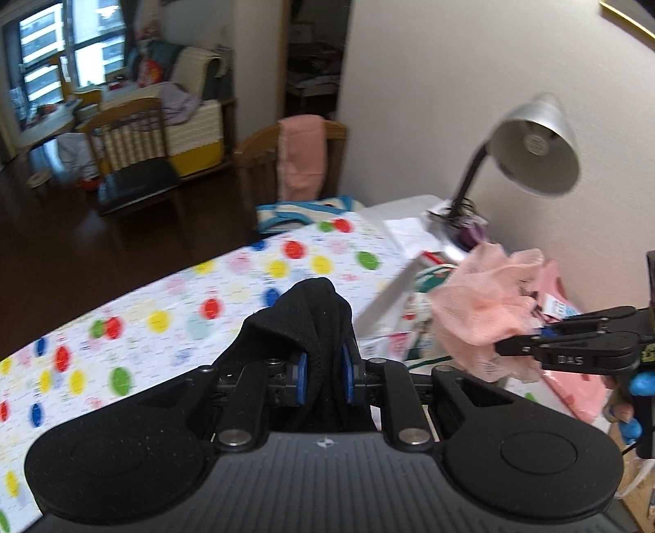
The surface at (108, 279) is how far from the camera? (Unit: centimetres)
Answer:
Depth: 134.4 centimetres.
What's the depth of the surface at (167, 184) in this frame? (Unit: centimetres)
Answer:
I'd estimate 123.8 centimetres.
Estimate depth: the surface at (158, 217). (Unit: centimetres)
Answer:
Depth: 165.2 centimetres.
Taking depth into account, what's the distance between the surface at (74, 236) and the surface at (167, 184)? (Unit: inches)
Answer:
Roughly 39.0 inches in a straight line.
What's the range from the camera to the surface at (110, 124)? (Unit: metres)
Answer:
Maybe 1.150 metres.
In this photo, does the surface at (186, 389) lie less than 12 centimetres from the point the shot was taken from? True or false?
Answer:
true
